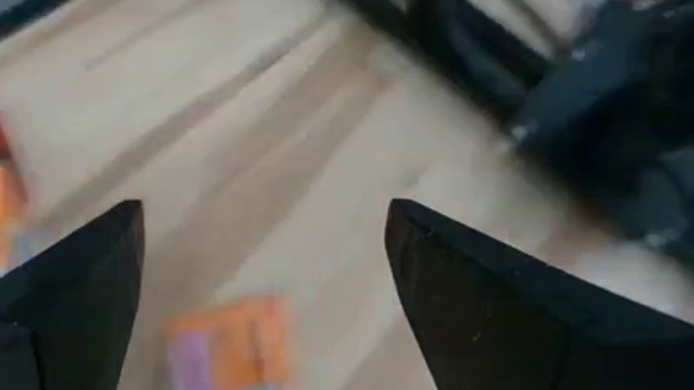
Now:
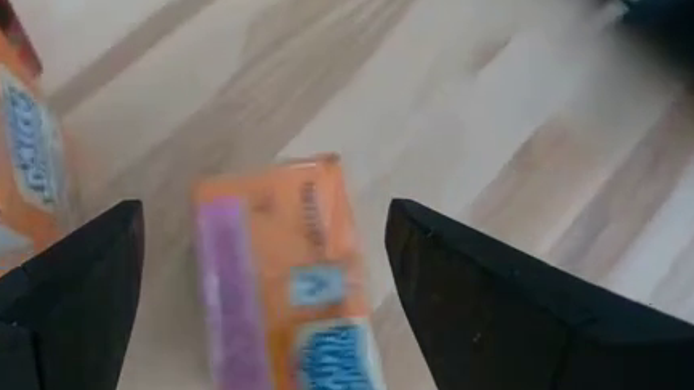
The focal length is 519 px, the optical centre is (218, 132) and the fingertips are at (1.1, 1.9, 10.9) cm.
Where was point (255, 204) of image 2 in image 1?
[214, 336]
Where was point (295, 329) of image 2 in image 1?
out of view
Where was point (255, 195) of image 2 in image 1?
[215, 328]
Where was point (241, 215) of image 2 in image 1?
[203, 345]
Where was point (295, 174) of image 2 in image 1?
[245, 314]
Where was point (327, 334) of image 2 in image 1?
out of view
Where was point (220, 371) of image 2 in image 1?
out of view
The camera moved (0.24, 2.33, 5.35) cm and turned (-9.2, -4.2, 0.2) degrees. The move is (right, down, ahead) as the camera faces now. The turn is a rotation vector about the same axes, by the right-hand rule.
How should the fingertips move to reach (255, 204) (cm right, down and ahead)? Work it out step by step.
Same point in image 1: (214, 336)
Lens distortion: small
Without the rotation = (214, 336) rotated by (9.2, 4.2, -0.2) degrees = (252, 245)
Disparity in y = 245 - 204 = 41 px
Pixels from centre = 245 - 132 = 113 px
Depth = (focal length * move down - pixels from centre * move ahead) / disparity = (519 * 2.33 - 113 * 5.35) / 41 = (1209.27 - 604.55) / 41 = 604.72 / 41 = 14.7 cm
Right of the camera = (x - centre x) * depth / focal length = (255 - 218) * 14.7 / 519 = 1.0 cm
Down from the camera = (y - centre y) * depth / focal length = (204 - 132) * 14.7 / 519 = 2.0 cm
From the fingertips = (right, down, depth) - fingertips = (1.0, 2.0, 14.7) - (1.1, 1.9, 10.9) = (-0.1, 0.1, 3.8) cm
Would the fingertips close on that exact spot? no
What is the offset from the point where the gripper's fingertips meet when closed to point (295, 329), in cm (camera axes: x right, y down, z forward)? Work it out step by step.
Same point in image 1: out of view, so can't triangulate
Depth: about 12.9 cm
Right of the camera = (x - centre x) * depth / focal length = (295 - 218) * 12.9 / 519 = 1.9 cm
Down from the camera = (y - centre y) * depth / focal length = (329 - 132) * 12.9 / 519 = 4.9 cm
From the fingertips = (right, down, depth) - fingertips = (1.9, 4.9, 12.9) - (1.1, 1.9, 10.9) = (0.8, 3.0, 2.0) cm
Would the fingertips close on that exact spot? no
